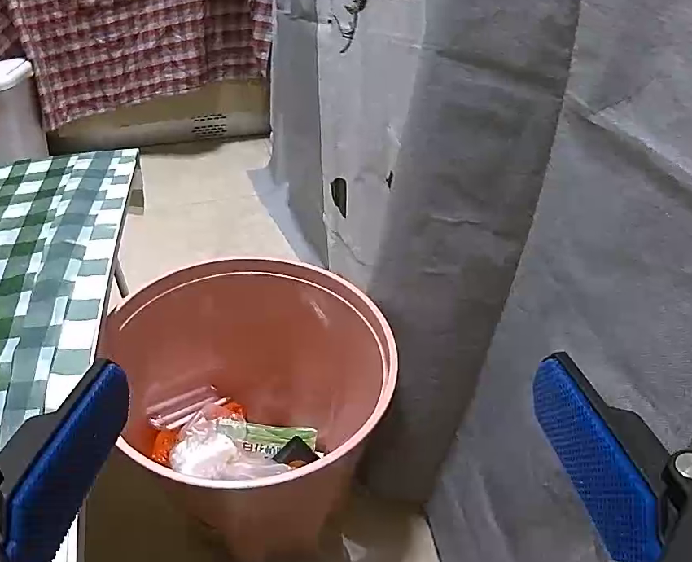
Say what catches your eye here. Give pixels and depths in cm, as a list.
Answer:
- pink bin [249,311]: 50.5 cm

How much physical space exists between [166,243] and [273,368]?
569mm

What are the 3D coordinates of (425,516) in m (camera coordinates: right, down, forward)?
(0.095, 0.283, 0.547)

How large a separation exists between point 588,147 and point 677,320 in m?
0.113

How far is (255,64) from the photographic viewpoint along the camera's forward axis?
1.233 metres

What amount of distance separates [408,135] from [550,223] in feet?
0.424

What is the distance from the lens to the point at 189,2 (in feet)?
3.453

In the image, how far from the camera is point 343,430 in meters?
0.506

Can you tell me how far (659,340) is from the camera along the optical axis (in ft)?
0.698

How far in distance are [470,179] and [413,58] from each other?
0.562 ft

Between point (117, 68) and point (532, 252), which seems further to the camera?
point (117, 68)

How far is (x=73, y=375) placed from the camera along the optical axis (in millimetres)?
310

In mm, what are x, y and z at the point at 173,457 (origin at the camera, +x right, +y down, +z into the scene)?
(-144, 153, 390)

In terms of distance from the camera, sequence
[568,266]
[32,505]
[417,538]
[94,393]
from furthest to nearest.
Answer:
[417,538], [568,266], [94,393], [32,505]

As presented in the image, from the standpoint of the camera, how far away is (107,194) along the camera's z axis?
51.0 centimetres

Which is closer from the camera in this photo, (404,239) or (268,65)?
(404,239)

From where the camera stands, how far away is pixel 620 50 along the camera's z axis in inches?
8.41

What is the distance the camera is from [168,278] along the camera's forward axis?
0.455 metres
